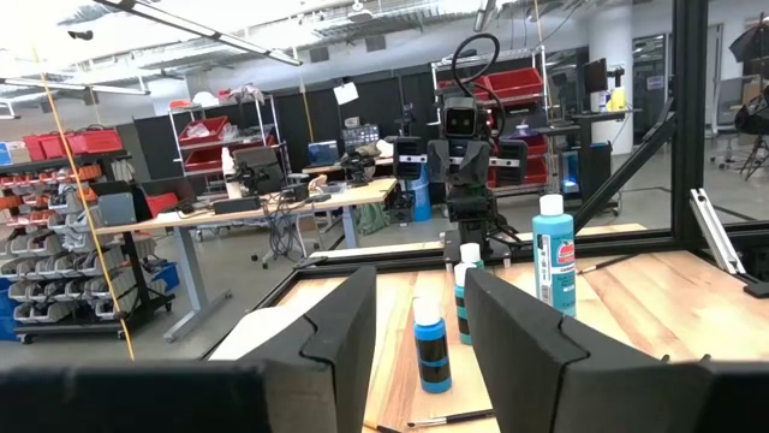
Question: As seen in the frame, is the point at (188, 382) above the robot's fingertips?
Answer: No.

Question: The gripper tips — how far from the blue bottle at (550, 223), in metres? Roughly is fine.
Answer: About 0.38m.

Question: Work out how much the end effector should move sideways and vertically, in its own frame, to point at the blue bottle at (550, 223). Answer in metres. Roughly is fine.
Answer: 0.17m to the right / 0.10m down.

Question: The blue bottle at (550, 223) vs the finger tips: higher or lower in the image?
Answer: Higher.

